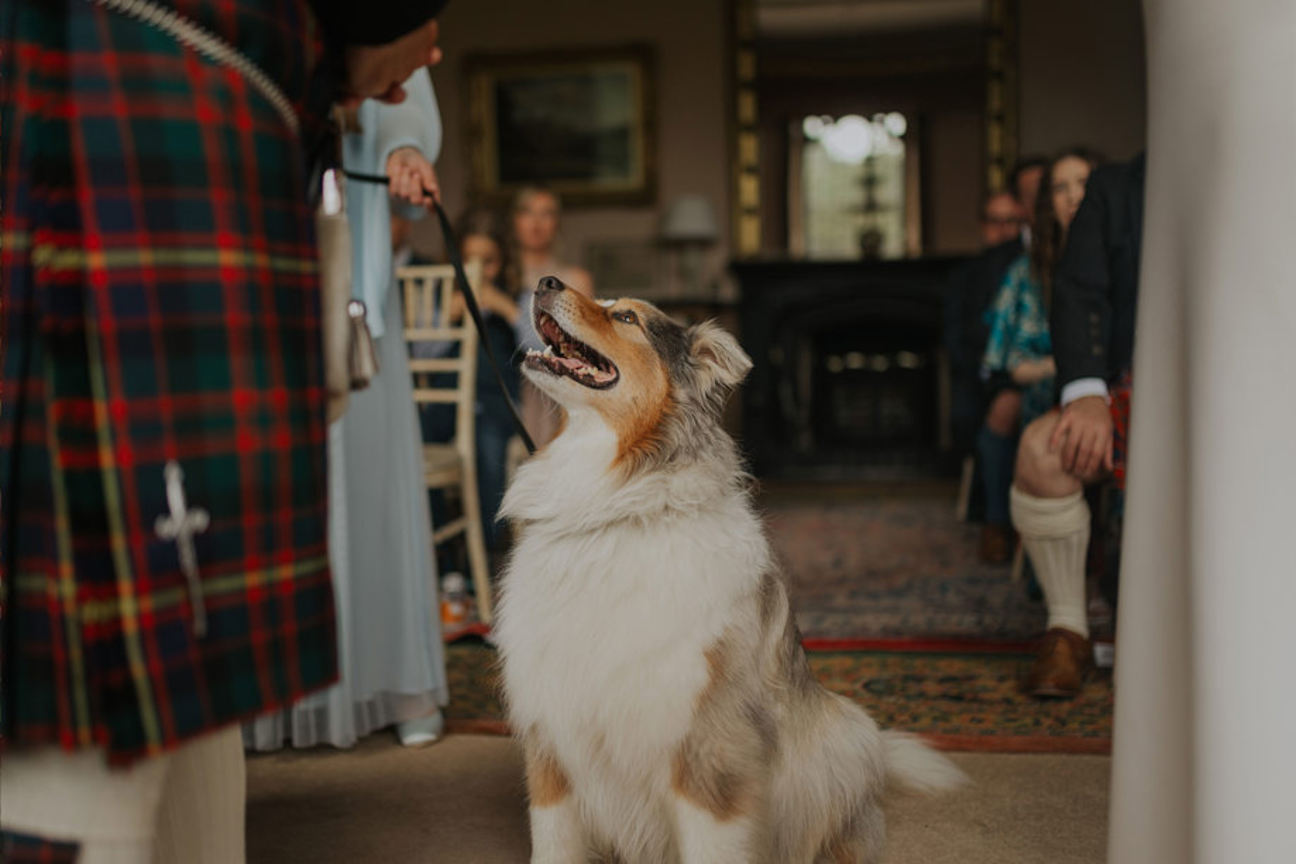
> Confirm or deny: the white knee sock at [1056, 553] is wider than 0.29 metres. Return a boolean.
False
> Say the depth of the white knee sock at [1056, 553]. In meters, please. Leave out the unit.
3.54
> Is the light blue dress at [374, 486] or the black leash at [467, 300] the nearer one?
black leash
